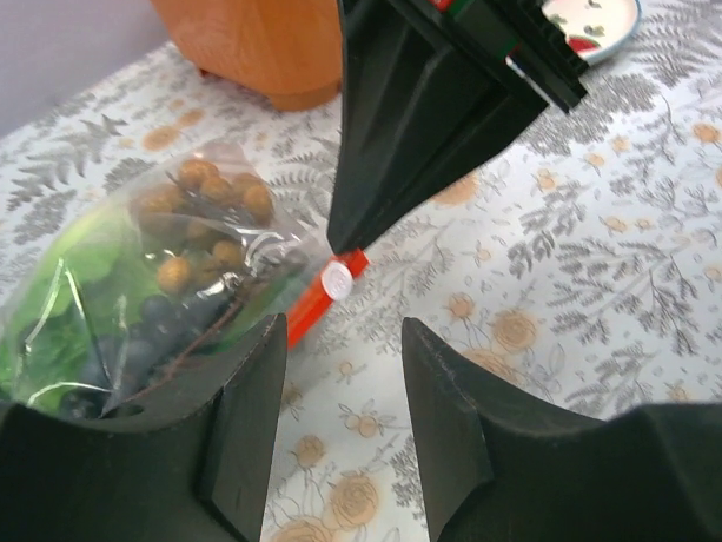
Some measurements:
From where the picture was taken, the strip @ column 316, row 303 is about 0.185 m away.
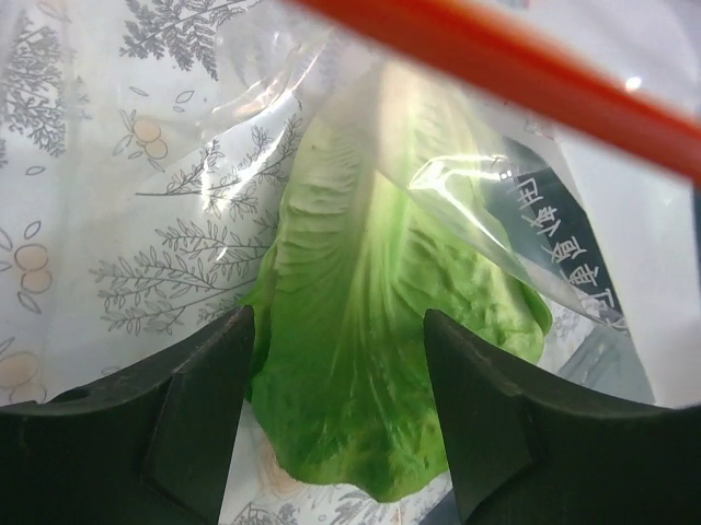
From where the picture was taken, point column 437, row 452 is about 0.149 m away.
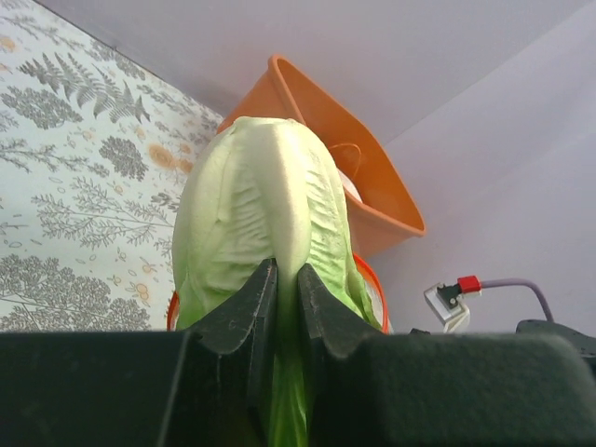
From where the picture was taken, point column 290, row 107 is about 0.456 m away.
